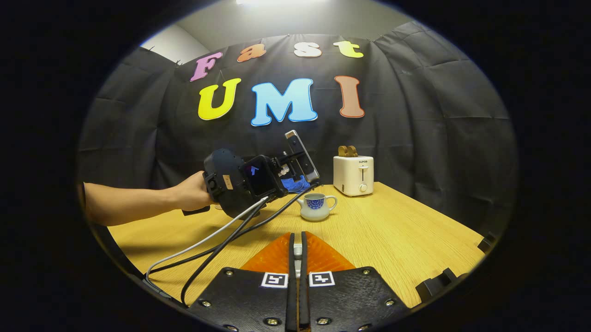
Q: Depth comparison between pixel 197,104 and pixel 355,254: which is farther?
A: Probably pixel 197,104.
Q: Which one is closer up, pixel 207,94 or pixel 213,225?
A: Pixel 213,225 is nearer the lens.
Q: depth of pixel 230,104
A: Roughly 69.9cm.
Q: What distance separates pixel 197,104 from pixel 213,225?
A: roughly 83.5cm
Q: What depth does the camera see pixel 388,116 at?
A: About 66.2cm from the camera.
